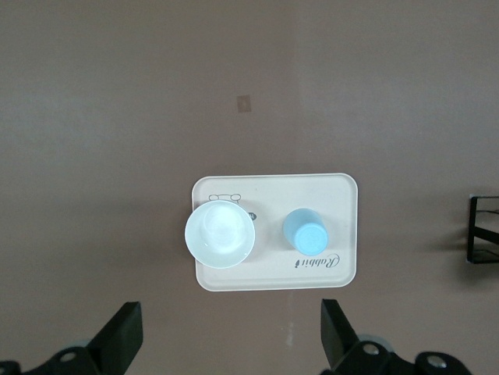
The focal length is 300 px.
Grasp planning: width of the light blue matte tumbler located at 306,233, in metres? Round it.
My estimate is 0.06m.
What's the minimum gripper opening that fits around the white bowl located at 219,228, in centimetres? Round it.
Just about 12cm.
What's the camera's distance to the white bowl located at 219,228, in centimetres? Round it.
Somewhere near 55cm.
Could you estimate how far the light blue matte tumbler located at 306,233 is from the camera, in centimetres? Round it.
About 49cm.
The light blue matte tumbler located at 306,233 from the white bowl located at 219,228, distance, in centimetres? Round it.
Best guess: 16cm.
